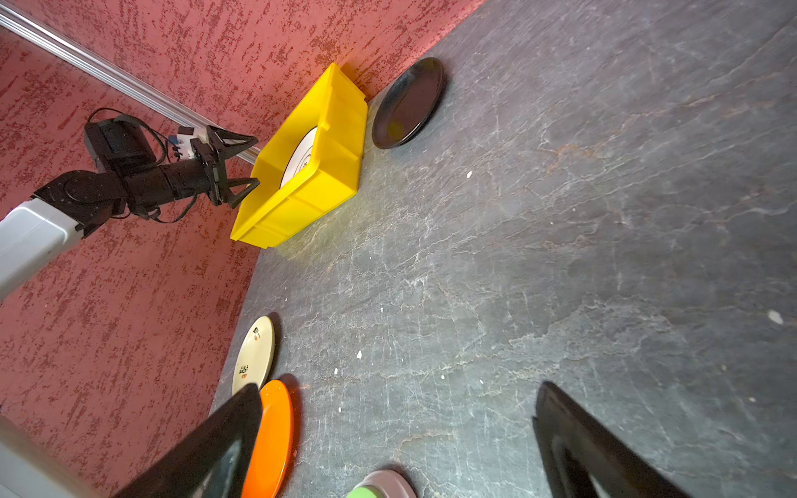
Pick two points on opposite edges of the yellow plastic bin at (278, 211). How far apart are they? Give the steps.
True span ≈ 39.4 cm
Opposite edges: (252, 244), (364, 100)
Apparent span = √((364 − 252)² + (244 − 100)²) = 182 px
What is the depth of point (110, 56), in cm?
62.6
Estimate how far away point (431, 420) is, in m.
0.249
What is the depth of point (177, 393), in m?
0.644
